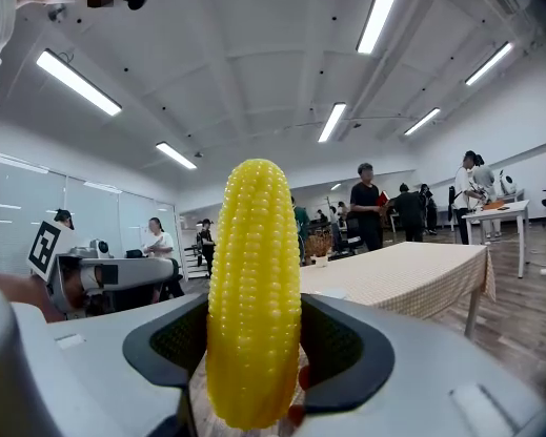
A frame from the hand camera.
> Distance of the surface at (x=216, y=81) from the lens?
A. 9.6 ft
B. 6.8 ft
B
> please estimate depth for the surface at (x=271, y=103)
A. 14.7 ft
B. 6.4 ft
C. 9.7 ft
C
> Depth reading at the surface at (x=321, y=194)?
A. 9.5 ft
B. 5.2 ft
C. 31.0 ft
D. 17.1 ft
D
> When you look at this photo, can you tell me which of the two, the surface at (x=289, y=158) or the surface at (x=273, y=127), is positioned farther away from the camera that took it?
A. the surface at (x=273, y=127)
B. the surface at (x=289, y=158)
B
> Given the surface at (x=298, y=96) and the surface at (x=398, y=271), return the one farther from the camera.
A. the surface at (x=398, y=271)
B. the surface at (x=298, y=96)
B
> Using depth, how far is the surface at (x=216, y=81) from the surface at (x=289, y=158)?
A. 17.6 ft
B. 9.5 ft
C. 5.1 ft
B
